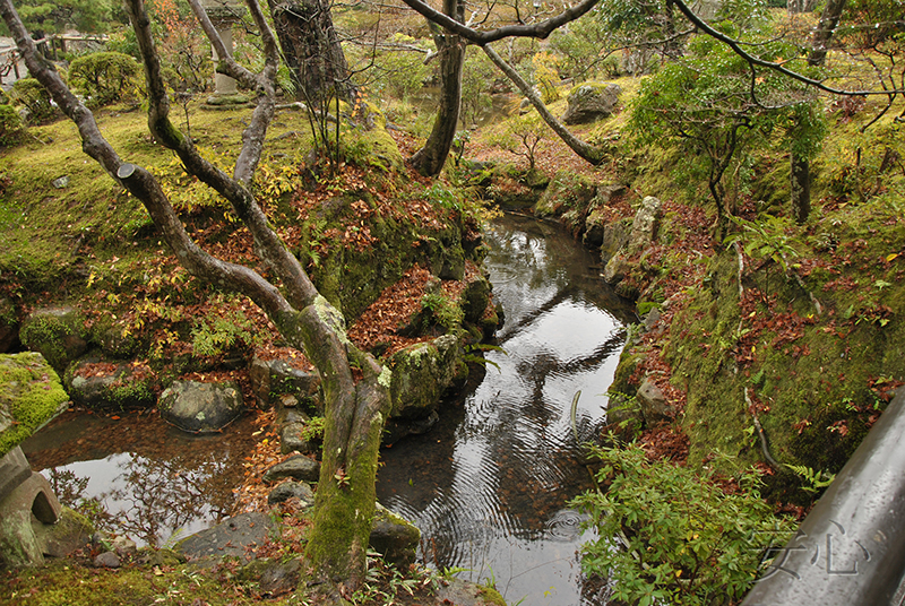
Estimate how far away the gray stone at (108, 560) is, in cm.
298.6
